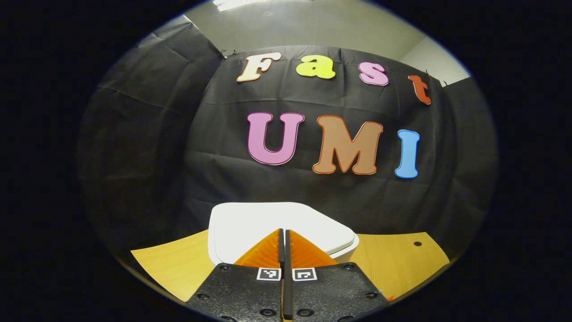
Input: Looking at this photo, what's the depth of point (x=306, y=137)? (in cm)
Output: 65.3
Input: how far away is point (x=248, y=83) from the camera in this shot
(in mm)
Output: 717
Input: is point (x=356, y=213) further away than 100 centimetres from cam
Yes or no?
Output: no
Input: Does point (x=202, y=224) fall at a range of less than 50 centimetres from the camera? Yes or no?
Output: no
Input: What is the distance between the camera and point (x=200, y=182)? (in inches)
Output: 30.9
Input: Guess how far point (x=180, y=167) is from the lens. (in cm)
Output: 71.3
